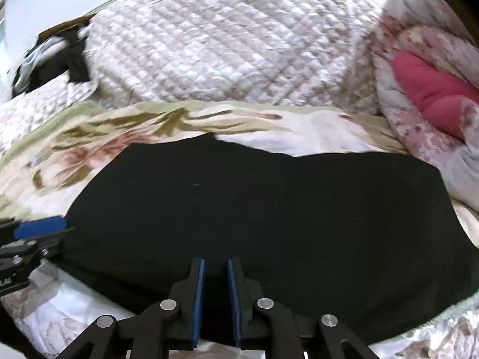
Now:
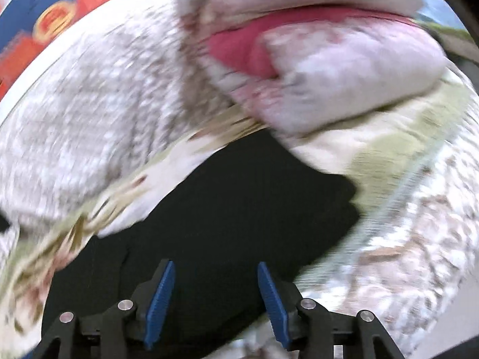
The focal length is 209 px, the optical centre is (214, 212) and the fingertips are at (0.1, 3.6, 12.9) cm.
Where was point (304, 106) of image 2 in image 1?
[466, 177]
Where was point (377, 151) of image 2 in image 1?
out of view
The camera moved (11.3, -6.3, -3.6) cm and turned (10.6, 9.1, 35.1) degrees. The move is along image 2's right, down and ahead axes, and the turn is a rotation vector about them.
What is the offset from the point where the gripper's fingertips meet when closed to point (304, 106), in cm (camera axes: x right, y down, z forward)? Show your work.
In image 1: (466, 177)
Lens distortion: too large to triangulate
Estimated depth ≈ 20.2 cm
Right of the camera ≈ 10.3 cm
Down from the camera ≈ -12.2 cm
Offset = (right, down, depth) − fingertips = (10.3, -12.2, 20.2) − (0.1, 3.6, 12.9) = (10.2, -15.8, 7.3) cm
Between the fingers? no
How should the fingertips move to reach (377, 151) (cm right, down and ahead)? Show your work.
In image 1: out of view, so can't triangulate
Estimated depth ≈ 14.1 cm
Right of the camera ≈ 14.8 cm
Down from the camera ≈ -5.5 cm
Offset = (right, down, depth) − fingertips = (14.8, -5.5, 14.1) − (0.1, 3.6, 12.9) = (14.7, -9.1, 1.2) cm
Between the fingers? no
